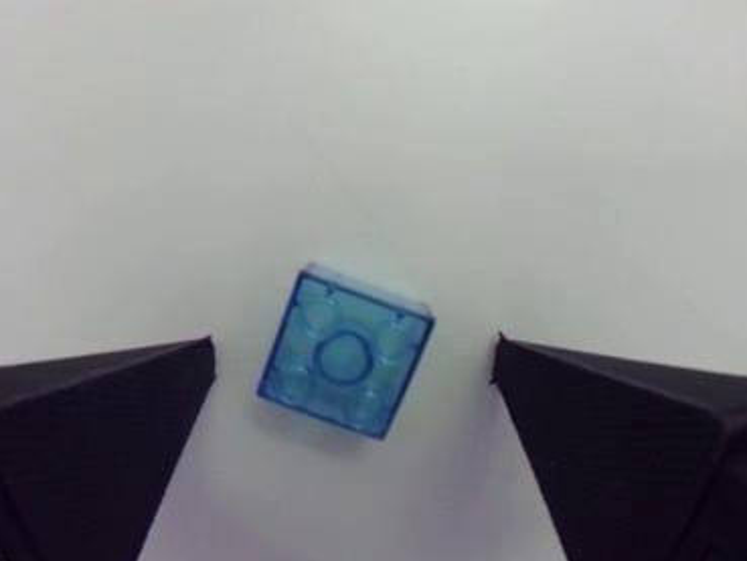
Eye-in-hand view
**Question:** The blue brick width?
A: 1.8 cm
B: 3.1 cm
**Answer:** B: 3.1 cm

